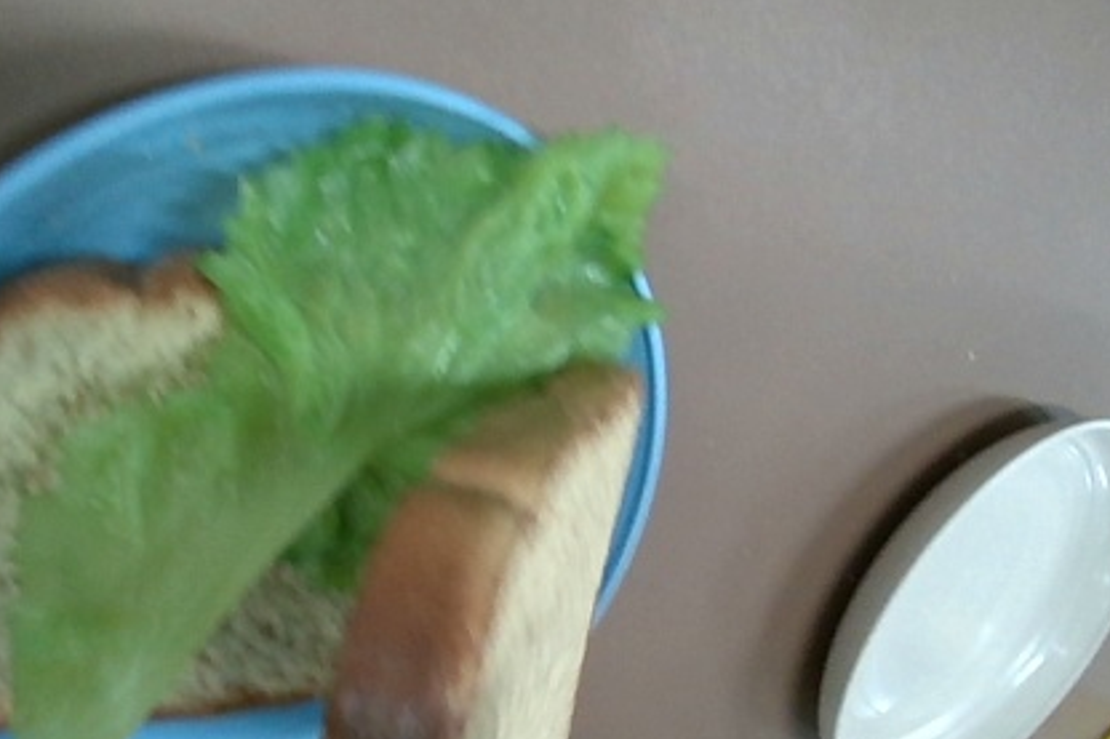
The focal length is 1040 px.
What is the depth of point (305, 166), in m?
0.212
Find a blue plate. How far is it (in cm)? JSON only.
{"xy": [137, 182], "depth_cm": 19.9}
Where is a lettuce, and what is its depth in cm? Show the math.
Pixel: (404, 276)
Endpoints: (14, 620), (588, 136)
Span in the image = sqrt((588 - 14)^2 + (620 - 136)^2) = 751 px
Physical span ≈ 14.4 cm
Distance from the camera = focal length * physical span / span in the image = 1040 * 14.4 / 751 = 19.9 cm
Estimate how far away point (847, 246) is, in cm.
32.8
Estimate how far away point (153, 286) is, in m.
0.204
